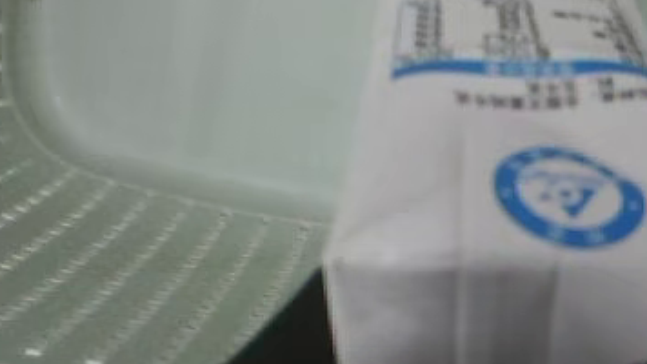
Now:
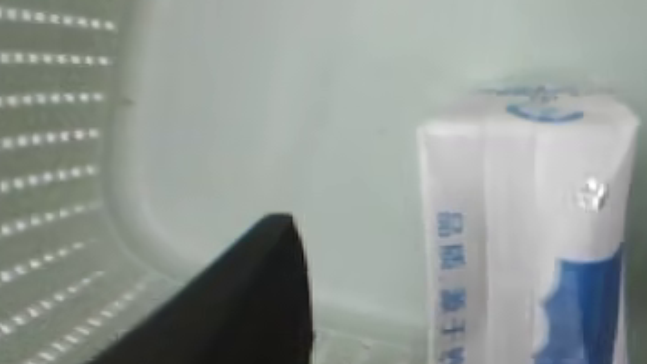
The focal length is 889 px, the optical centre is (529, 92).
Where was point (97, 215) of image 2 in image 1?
[7, 113]
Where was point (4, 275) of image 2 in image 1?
out of view
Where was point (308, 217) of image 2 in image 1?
[232, 107]
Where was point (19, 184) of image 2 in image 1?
out of view
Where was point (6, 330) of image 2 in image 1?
out of view
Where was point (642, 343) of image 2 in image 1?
hidden
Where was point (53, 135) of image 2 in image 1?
out of view
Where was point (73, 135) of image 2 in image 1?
out of view
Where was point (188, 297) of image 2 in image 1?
on the gripper
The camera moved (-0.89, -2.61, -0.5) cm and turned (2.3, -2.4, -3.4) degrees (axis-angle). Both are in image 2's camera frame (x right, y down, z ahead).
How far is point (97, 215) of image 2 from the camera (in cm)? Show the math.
Same point in image 1: (7, 113)
Lens distortion: small
Corrected for the turn = (7, 113) rotated by (-2.3, 2.4, 3.4) degrees = (54, 119)
Disparity in y = 119 - 215 = -96 px
Pixels from centre = 119 - 92 = 27 px
Depth = (focal length * move down - pixels from centre * move ahead) / disparity = (889 * (-2.61) - 27 * (-0.5)) / (-96) = (-2320.29 - (-13.5)) / (-96) = -2306.79 / (-96) = 24.0 cm
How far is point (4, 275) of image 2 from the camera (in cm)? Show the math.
Same point in image 1: out of view, so can't triangulate
Estimated depth: about 21.4 cm
